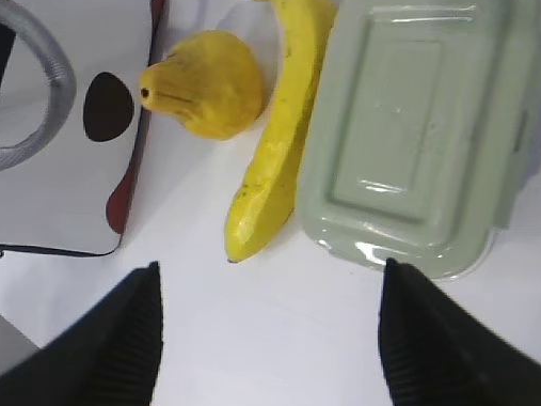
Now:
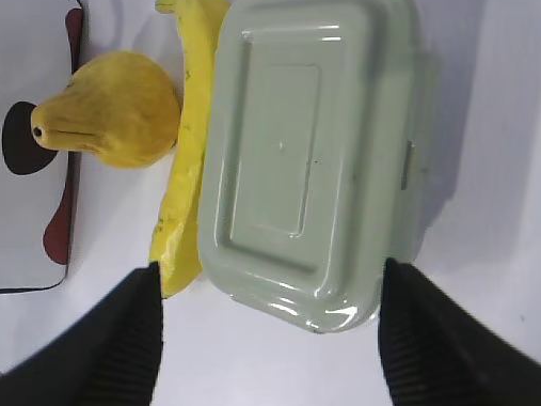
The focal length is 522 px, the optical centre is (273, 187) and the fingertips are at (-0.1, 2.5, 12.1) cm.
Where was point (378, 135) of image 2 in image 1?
[498, 102]
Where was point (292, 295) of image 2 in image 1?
[396, 245]
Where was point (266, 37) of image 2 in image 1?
[390, 16]
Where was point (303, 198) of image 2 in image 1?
[416, 158]
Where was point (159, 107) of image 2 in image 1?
[249, 83]
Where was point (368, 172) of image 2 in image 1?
[485, 135]
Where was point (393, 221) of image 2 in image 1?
[504, 179]
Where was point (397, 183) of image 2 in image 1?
[511, 145]
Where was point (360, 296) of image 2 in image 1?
[466, 246]
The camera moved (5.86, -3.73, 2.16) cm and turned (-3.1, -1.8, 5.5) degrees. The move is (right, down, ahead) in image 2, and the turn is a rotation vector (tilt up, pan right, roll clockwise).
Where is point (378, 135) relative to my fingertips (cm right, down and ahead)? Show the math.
In image 1: (498, 102)
Lens distortion: small
Corrected for the turn = (498, 102) rotated by (3.1, 1.8, -5.5) degrees = (510, 49)
Disparity in x = 510 - 378 = 132 px
Pixels from centre = 510 - 273 = 237 px
Depth = (focal length * move right - pixels from centre * move ahead) / disparity = (522 * 5.86 - 237 * 2.16) / 132 = (3058.92 - 511.92) / 132 = 2547 / 132 = 19.3 cm
Right of the camera = (x - centre x) * depth / focal length = (378 - 273) * 19.3 / 522 = 3.9 cm
Down from the camera = (y - centre y) * depth / focal length = (135 - 187) * 19.3 / 522 = -1.9 cm
Offset = (right, down, depth) - fingertips = (3.9, -1.9, 19.3) - (-0.1, 2.5, 12.1) = (4.0, -4.4, 7.2) cm
Between the fingers? no
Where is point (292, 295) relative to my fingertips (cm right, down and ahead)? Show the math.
In image 1: (396, 245)
Lens distortion: small
Corrected for the turn = (396, 245) rotated by (3.1, 1.8, -5.5) degrees = (417, 204)
Disparity in x = 417 - 292 = 125 px
Pixels from centre = 417 - 273 = 144 px
Depth = (focal length * move right - pixels from centre * move ahead) / disparity = (522 * 5.86 - 144 * 2.16) / 125 = (3058.92 - 311.04) / 125 = 2747.88 / 125 = 22.0 cm
Right of the camera = (x - centre x) * depth / focal length = (292 - 273) * 22.0 / 522 = 0.8 cm
Down from the camera = (y - centre y) * depth / focal length = (295 - 187) * 22.0 / 522 = 4.6 cm
Offset = (right, down, depth) - fingertips = (0.8, 4.6, 22.0) - (-0.1, 2.5, 12.1) = (0.9, 2.1, 9.9) cm
Between the fingers? no
